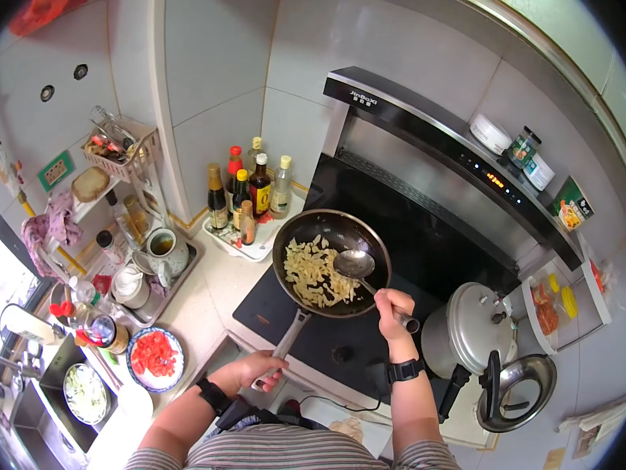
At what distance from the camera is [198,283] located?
2.156 feet

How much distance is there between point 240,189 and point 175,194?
198 mm

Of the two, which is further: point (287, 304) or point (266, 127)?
point (266, 127)

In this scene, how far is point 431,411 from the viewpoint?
0.997 feet

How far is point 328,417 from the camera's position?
1.09 metres

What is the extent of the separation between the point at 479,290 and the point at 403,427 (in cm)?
42.7

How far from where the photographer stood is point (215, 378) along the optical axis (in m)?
0.34

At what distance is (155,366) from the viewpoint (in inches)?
18.17

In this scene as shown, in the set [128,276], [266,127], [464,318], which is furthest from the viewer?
[266,127]

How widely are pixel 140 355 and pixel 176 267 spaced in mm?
282

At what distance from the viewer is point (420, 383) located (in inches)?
13.05

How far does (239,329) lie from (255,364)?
0.26 meters

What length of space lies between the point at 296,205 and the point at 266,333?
484 millimetres

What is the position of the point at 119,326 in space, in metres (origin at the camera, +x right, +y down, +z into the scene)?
(-0.514, 0.242, 0.453)

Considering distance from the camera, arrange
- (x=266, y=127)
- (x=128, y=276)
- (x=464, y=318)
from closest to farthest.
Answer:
1. (x=464, y=318)
2. (x=128, y=276)
3. (x=266, y=127)

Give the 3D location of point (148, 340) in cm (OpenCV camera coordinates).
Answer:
(-44.5, 28.4, 49.5)

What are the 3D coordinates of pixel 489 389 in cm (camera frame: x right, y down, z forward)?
(43.9, 36.7, 37.2)

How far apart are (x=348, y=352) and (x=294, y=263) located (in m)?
0.30

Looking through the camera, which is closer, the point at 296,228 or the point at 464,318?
the point at 464,318

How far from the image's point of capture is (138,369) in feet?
1.42

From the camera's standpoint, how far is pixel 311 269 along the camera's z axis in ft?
2.26

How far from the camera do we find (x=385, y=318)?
1.148 ft
